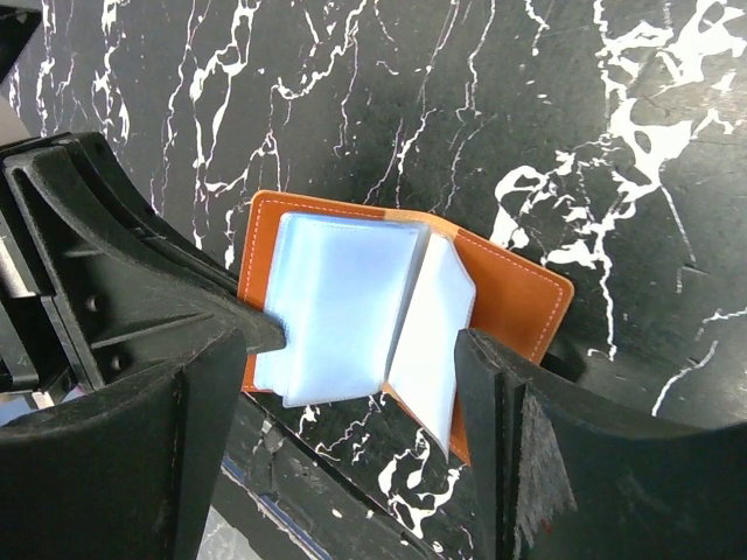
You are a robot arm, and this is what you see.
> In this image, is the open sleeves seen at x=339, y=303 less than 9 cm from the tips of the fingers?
yep
